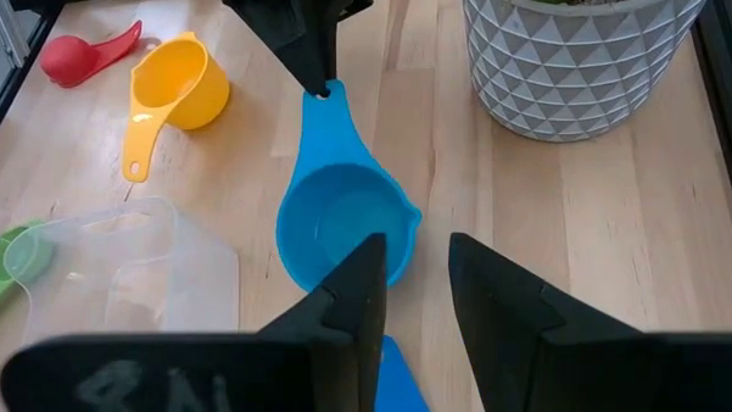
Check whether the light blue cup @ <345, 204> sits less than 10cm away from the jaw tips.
no
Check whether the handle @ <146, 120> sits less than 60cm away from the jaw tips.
yes
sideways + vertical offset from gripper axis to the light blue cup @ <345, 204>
left: 3.4cm; down: 4.2cm
